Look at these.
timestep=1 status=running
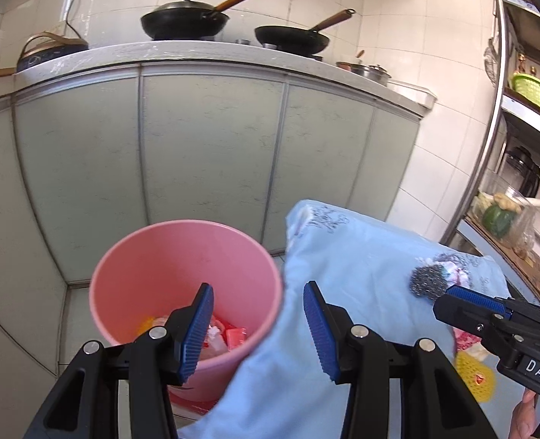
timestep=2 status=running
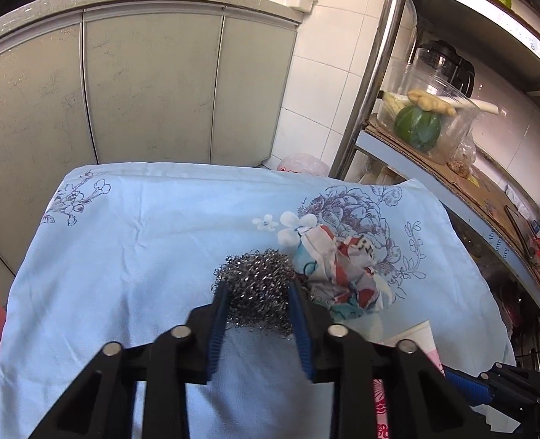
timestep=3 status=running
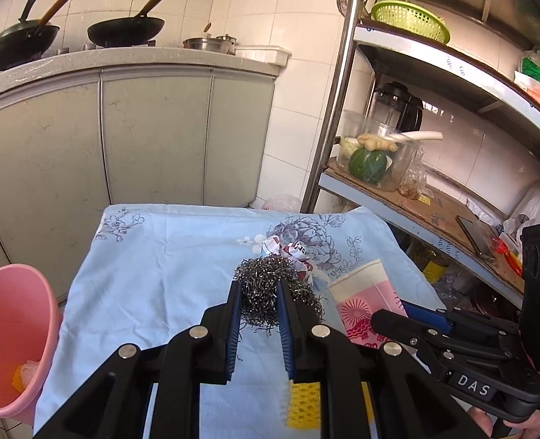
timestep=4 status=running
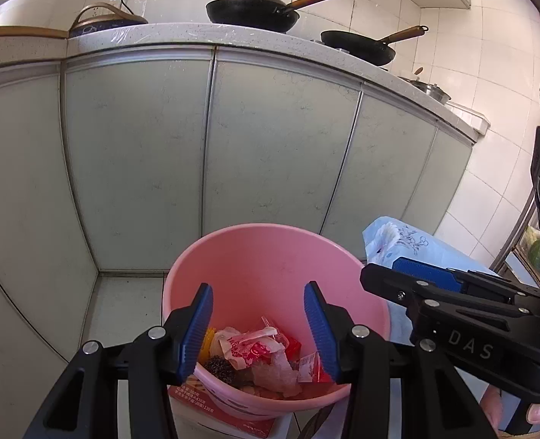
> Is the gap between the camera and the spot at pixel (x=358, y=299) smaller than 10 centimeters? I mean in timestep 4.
no
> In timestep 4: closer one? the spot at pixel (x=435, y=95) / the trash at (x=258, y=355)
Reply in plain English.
The trash at (x=258, y=355), by the look of it.
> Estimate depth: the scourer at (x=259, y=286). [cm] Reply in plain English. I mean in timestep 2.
Somewhere near 11.6 centimeters.
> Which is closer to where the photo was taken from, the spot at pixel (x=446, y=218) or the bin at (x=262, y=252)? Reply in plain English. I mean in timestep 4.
The bin at (x=262, y=252) is nearer.
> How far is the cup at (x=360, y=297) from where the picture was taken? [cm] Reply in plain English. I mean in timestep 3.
Maybe 16.3 centimeters.
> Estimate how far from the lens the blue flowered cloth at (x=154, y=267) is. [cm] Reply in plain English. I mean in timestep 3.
I'd say 26.3 centimeters.
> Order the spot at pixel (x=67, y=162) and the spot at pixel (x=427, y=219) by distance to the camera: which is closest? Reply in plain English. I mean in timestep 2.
the spot at pixel (x=427, y=219)
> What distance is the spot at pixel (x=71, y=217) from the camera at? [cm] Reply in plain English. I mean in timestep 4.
47.1 centimeters from the camera.
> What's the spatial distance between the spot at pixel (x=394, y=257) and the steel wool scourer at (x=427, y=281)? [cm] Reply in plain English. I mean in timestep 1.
Around 9.3 centimeters.
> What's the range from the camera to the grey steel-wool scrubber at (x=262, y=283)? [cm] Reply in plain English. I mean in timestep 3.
13.9 centimeters from the camera.
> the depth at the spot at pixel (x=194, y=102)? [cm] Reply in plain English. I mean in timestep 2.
Roughly 61.8 centimeters.
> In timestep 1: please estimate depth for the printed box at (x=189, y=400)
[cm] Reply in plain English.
28.9 centimeters, roughly.
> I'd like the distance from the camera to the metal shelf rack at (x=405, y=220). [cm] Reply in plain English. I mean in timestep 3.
I'd estimate 48.3 centimeters.
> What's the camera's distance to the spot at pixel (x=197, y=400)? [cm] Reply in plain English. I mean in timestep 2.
Approximately 10.1 centimeters.
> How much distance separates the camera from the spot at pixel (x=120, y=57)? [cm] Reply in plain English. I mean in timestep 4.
34.4 centimeters or so.
